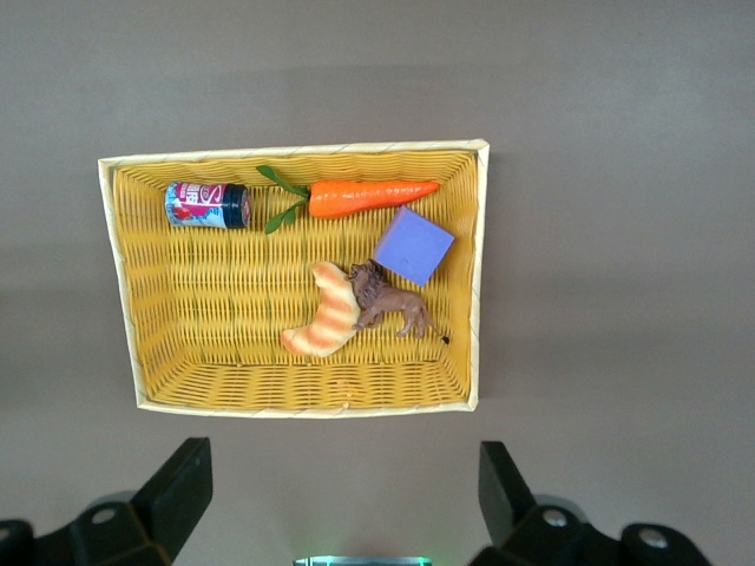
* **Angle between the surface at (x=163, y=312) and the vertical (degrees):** 23°
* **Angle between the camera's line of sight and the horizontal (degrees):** 77°
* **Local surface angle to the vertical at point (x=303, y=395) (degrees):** 28°
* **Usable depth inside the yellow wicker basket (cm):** 6.4 centimetres
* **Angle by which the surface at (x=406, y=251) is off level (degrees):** 1°
